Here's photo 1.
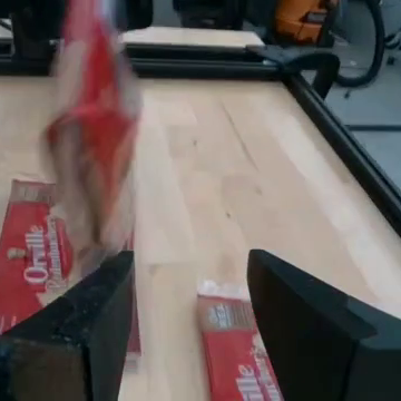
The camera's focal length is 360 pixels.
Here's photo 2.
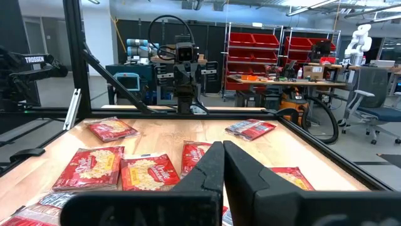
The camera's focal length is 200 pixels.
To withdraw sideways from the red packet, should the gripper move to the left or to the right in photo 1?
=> right
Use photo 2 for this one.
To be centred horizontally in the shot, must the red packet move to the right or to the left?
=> left
